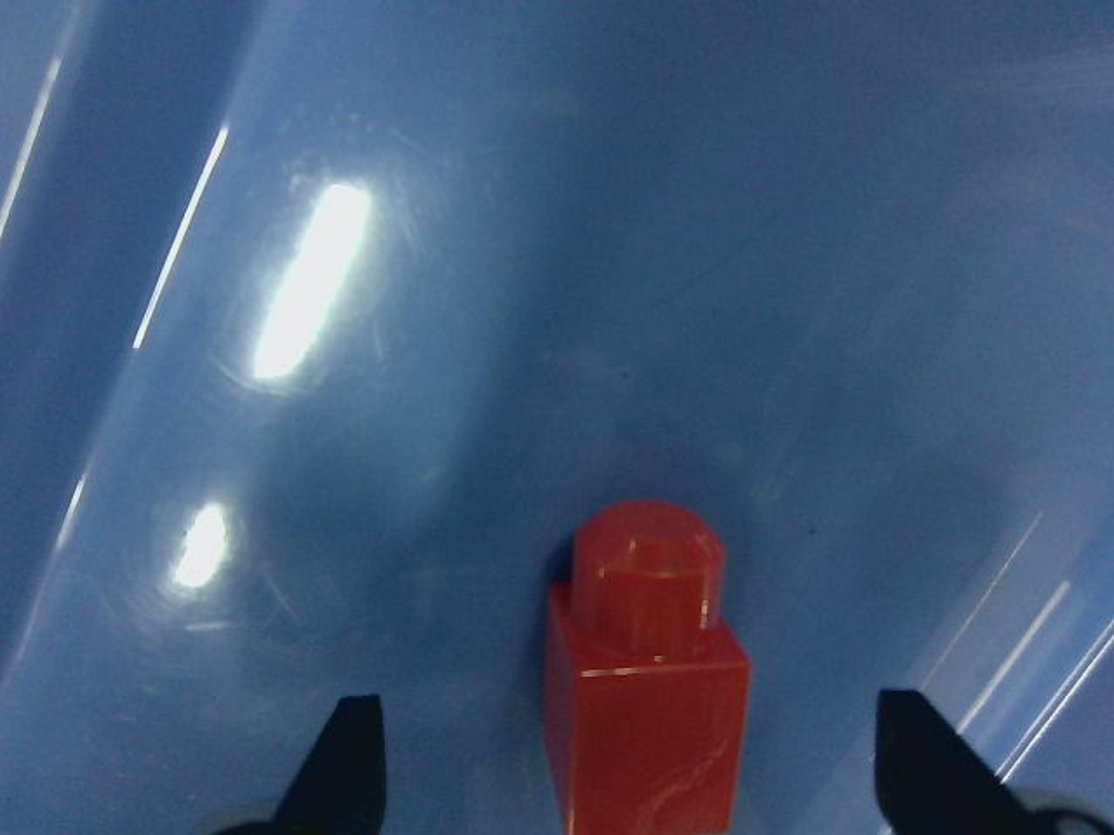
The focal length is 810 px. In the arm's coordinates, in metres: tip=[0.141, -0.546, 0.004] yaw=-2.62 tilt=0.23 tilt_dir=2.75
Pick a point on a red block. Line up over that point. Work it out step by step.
Red block: at (646, 694)
Going straight down, the gripper lands at: (624, 710)
Offset right in the image ≈ 0.001 m
Offset up in the image ≈ 0.013 m
Image right, in the arm's axes = (cos(yaw), sin(yaw)) = (cos(-2.62), sin(-2.62)) = (-0.867, -0.498)
Image up, in the arm's axes = (-sin(yaw), cos(yaw)) = (0.498, -0.867)
Move = offset right × image right + offset up × image up = 0.001 × (-0.867, -0.498) + 0.013 × (0.498, -0.867) = (0.006, -0.012) m
Target = tip + move = (0.141, -0.546) + (0.006, -0.012) = (0.147, -0.558) m
Length of the move = √(0.006² + (-0.012)²) = 0.013 m
Lined up to begin with (within 0.02 m)? 0.013 < 0.02, so yes
